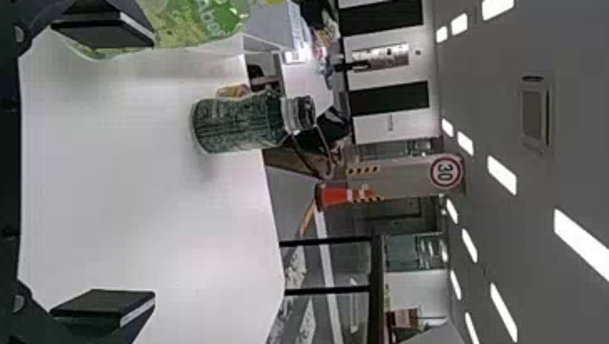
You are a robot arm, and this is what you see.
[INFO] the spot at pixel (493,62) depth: 210.8 in.
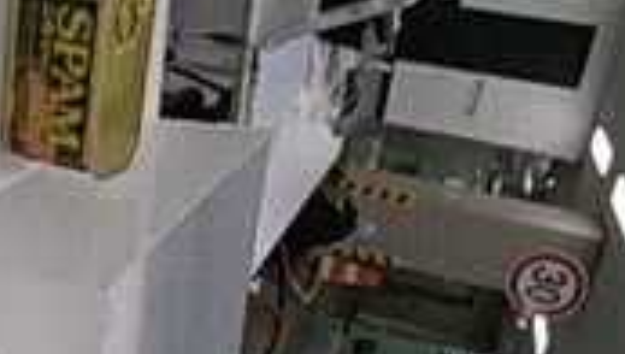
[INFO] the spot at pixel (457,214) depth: 327.5 in.
